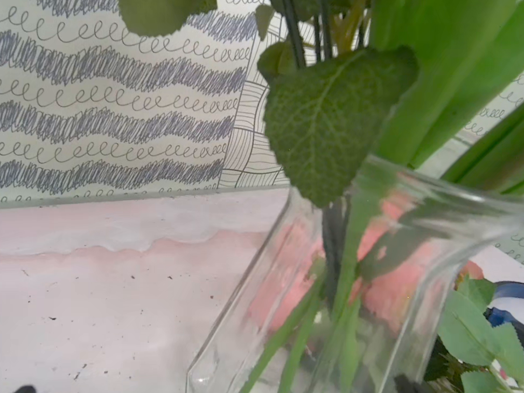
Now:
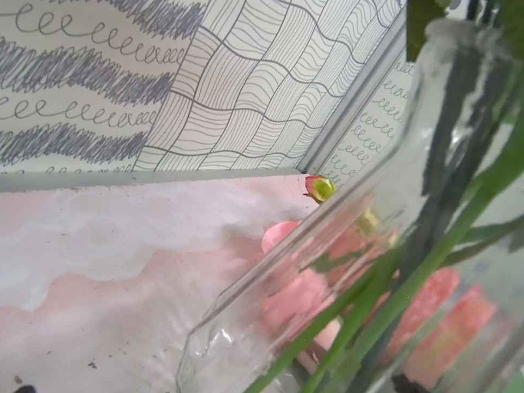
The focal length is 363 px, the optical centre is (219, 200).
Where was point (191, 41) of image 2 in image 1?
[241, 92]
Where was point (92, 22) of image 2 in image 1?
[172, 97]
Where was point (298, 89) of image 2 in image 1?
hidden
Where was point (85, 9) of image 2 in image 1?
[168, 91]
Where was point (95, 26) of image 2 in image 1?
[174, 98]
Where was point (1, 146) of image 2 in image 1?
[132, 176]
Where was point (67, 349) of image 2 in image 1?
[157, 269]
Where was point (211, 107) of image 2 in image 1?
hidden
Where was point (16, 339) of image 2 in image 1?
[132, 262]
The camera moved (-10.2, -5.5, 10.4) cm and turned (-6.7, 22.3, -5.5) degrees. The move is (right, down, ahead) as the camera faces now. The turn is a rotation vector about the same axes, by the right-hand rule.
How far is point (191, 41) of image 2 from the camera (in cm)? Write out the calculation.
In image 1: (241, 92)
Lens distortion: small, but non-square pixels can throw off triangulation
Depth by eye ≈ 29.8 cm
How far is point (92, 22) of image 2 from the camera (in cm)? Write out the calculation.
In image 1: (172, 97)
Lens distortion: small, but non-square pixels can throw off triangulation
Depth by eye ≈ 23.3 cm
